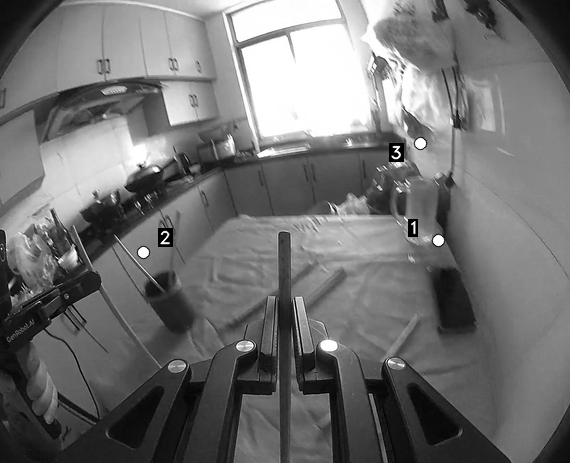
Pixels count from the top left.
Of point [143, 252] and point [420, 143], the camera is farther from point [143, 252].
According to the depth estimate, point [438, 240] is 45 centimeters from the camera.
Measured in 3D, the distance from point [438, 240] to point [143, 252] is 128 centimeters.
